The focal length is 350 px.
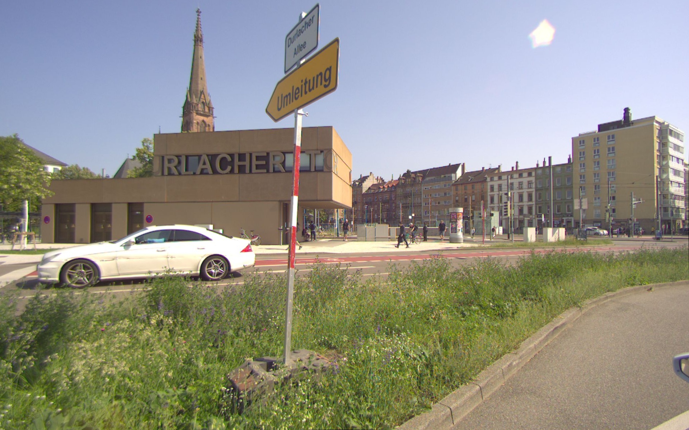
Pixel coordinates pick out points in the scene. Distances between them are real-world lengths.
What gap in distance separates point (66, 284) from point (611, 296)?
11.4 meters

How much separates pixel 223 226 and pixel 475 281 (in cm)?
2019

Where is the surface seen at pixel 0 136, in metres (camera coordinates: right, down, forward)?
(-73.90, -16.59, 75.29)

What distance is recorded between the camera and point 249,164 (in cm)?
2397

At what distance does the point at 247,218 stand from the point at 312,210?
32.8ft

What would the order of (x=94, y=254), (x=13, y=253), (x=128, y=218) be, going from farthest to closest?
(x=128, y=218) > (x=13, y=253) > (x=94, y=254)

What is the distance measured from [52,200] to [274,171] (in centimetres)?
1723

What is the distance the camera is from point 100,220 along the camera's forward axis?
25.9 m

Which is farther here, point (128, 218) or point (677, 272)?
point (128, 218)

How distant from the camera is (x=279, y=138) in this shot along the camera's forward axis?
23.5 meters

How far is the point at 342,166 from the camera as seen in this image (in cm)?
2796

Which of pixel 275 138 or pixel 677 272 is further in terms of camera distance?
pixel 275 138

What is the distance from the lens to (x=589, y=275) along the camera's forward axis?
716 cm

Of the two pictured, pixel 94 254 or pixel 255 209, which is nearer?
pixel 94 254

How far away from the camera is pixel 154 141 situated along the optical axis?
24787mm

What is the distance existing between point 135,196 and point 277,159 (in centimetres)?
1080

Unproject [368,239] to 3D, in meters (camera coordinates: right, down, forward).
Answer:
(1.84, 1.78, 30.43)

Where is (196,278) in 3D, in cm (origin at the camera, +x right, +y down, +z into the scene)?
(-386, 150, 907)

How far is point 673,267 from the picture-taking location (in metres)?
8.96

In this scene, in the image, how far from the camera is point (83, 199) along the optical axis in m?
25.6

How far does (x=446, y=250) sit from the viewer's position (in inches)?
759

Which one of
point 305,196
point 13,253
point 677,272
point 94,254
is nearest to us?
point 94,254

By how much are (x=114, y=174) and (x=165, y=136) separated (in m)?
4.73
